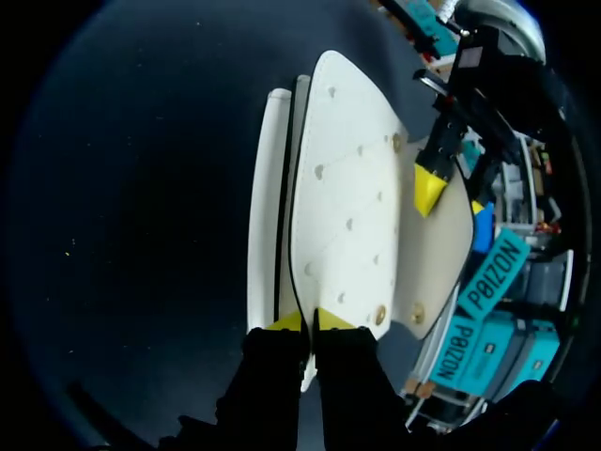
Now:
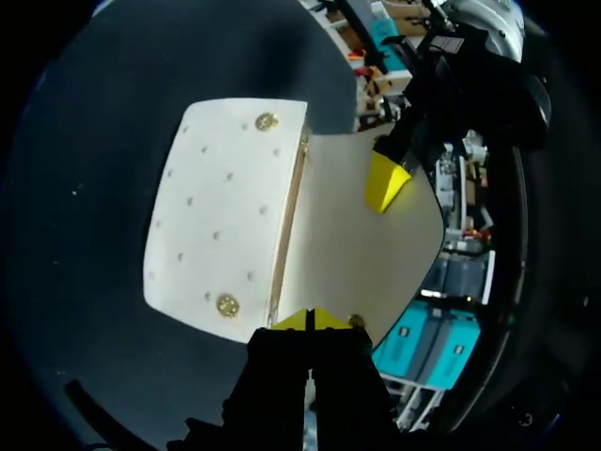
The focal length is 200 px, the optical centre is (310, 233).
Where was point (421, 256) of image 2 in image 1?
moved
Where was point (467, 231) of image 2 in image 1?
[538, 225]
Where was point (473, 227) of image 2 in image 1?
[544, 221]
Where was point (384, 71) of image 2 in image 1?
[436, 57]
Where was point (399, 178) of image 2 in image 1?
moved
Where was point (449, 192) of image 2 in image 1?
[518, 183]
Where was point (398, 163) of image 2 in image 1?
moved
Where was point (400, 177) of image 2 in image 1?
moved
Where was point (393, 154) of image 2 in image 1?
moved
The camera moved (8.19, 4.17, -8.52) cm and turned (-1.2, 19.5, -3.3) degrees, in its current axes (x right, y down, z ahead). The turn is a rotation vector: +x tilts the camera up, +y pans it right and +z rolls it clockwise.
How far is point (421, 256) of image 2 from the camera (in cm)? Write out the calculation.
Same point in image 1: it moved, so can't triangulate
Depth by eye ≈ 11.1 cm
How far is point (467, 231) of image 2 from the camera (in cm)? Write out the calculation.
Same point in image 1: (538, 225)
Lens distortion: too large to triangulate
Depth by eye ≈ 192.4 cm
